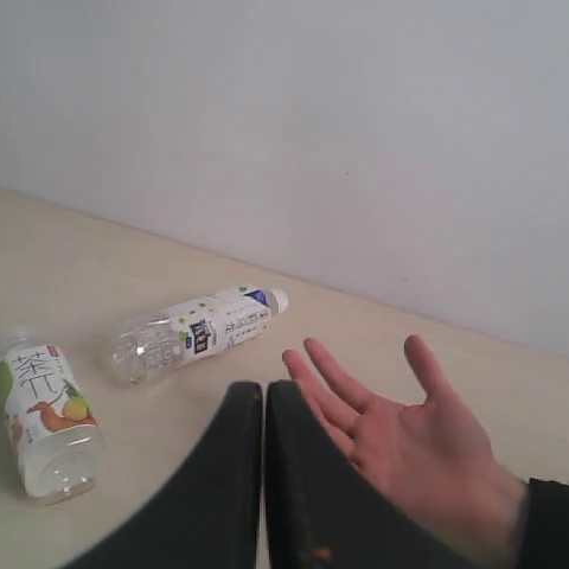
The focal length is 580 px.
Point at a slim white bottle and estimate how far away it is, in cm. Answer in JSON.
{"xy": [195, 331], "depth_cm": 58.4}
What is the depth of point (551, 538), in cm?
36.4
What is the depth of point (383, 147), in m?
0.66
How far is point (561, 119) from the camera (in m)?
0.57
